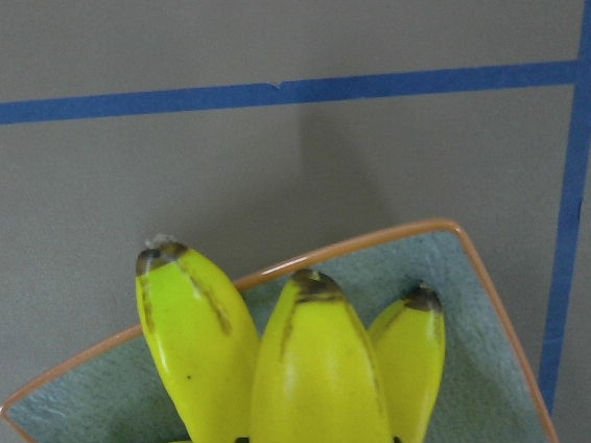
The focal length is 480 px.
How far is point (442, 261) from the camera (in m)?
0.18
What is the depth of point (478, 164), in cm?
22.5
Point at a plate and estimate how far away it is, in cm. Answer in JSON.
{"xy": [101, 399], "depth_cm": 21.8}
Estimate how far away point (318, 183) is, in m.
0.23
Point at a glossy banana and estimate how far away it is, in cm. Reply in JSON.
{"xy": [198, 329], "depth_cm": 16.4}
